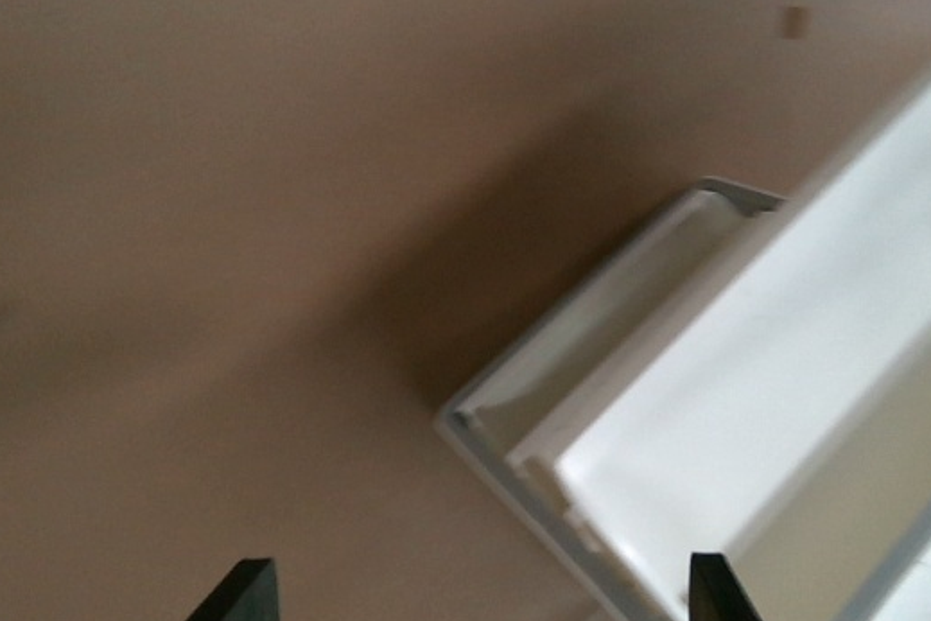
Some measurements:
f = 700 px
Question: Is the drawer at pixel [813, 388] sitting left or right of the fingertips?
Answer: right

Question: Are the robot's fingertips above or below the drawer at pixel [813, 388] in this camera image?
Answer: below

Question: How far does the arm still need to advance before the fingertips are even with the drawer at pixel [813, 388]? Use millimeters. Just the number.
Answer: 239

